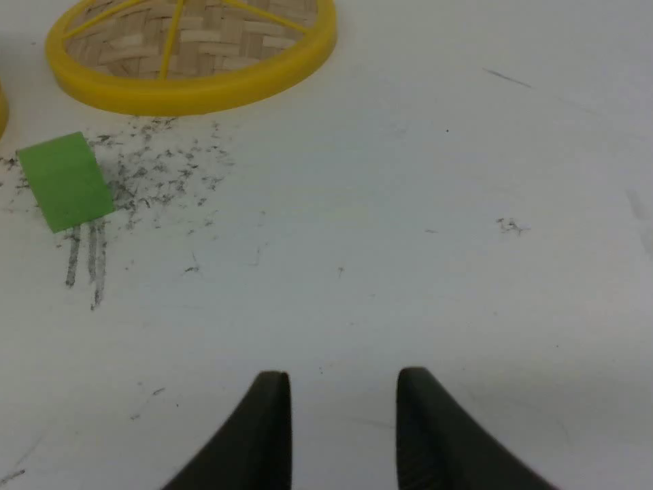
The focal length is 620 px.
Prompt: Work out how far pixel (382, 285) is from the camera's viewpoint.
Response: Looks like 0.293 m.

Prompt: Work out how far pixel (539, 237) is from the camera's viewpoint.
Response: Looks like 0.312 m.

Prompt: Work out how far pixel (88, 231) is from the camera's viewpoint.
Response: Looks like 0.332 m.

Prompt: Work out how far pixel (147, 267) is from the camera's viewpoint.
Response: Looks like 0.310 m.

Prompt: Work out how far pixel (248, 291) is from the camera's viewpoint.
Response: Looks like 0.294 m.

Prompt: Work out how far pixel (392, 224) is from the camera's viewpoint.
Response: Looks like 0.325 m.

